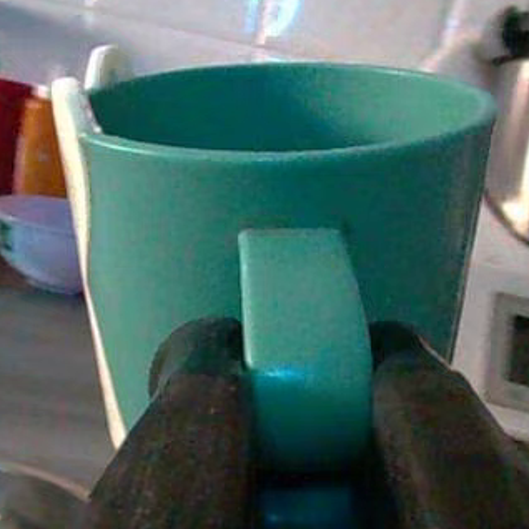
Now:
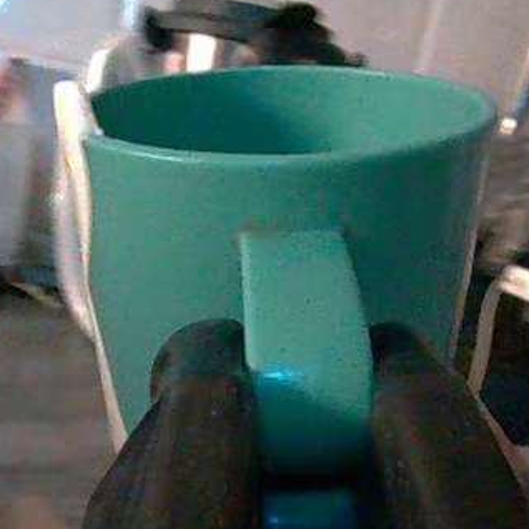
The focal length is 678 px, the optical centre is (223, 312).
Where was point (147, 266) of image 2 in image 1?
moved
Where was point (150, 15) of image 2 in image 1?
[511, 18]
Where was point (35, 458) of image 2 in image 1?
hidden
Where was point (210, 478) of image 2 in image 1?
on the gripper
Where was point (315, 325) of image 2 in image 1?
moved
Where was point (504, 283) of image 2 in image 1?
out of view
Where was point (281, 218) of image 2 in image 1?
moved
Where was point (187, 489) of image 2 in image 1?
on the gripper
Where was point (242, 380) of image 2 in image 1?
on the gripper
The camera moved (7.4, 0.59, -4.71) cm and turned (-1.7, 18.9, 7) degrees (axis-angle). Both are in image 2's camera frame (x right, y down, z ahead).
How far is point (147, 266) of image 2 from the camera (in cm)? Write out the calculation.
Same point in image 1: it moved, so can't triangulate
Depth by eye ≈ 11.3 cm
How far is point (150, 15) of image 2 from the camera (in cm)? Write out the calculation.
Same point in image 1: (511, 18)
Lens distortion: small
Corrected for the turn = (511, 18) rotated by (1.7, -18.9, -7) degrees = (238, -3)
Parallax in x = 238 − 150 = 88 px
Pixels from centre = 238 − 223 = 15 px
Depth = (focal length × move right − pixels from centre × move ahead) / parallax = (678 × 7.4 − 15 × (-4.71)) / 88 = (5017.2 − (-70.65)) / 88 = 5087.85 / 88 = 57.8 cm
